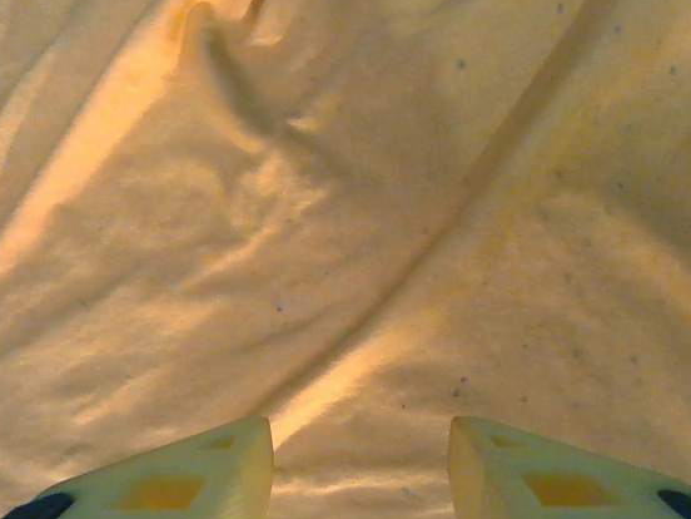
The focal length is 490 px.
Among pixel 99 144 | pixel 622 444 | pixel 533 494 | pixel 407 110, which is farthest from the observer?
pixel 99 144

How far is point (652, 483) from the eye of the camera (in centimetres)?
6.4

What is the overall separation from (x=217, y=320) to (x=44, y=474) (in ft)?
0.444

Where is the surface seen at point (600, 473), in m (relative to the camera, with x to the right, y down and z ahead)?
(0.036, 0.030, 0.068)

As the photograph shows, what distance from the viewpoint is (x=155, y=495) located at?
7.3 centimetres

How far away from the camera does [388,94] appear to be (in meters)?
0.216

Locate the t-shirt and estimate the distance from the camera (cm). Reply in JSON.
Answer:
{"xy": [351, 204], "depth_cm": 21.9}

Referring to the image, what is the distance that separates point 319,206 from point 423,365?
0.274 ft

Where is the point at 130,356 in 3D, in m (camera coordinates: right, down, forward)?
(-0.109, 0.049, 0.249)

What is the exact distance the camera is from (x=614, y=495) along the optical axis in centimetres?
6.2

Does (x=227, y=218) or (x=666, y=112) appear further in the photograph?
(x=227, y=218)

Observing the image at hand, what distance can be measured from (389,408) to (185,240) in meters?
0.126

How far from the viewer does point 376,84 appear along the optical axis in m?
0.218

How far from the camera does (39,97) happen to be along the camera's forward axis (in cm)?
27.7

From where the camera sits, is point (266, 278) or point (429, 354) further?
point (266, 278)

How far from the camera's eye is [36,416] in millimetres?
266

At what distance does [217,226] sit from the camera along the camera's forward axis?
238mm
